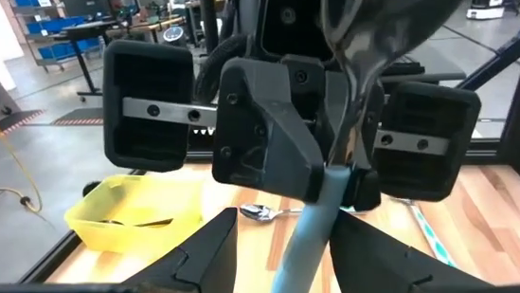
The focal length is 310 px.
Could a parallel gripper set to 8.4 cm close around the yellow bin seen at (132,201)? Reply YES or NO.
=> NO
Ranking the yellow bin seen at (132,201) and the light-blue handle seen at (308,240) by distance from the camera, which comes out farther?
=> the yellow bin
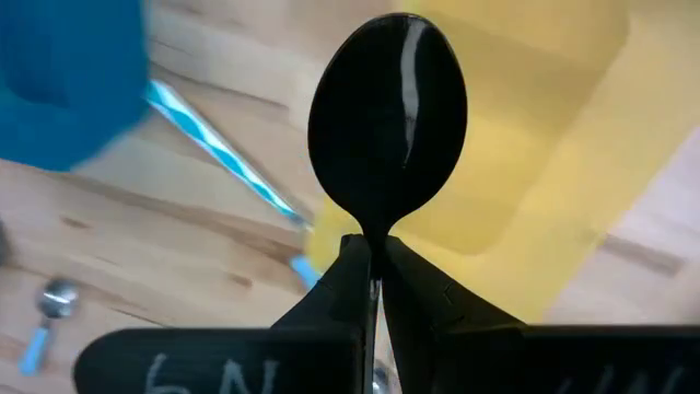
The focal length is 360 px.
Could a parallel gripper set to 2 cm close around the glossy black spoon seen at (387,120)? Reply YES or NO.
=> NO
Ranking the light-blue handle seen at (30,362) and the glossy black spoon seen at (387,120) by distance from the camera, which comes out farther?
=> the light-blue handle
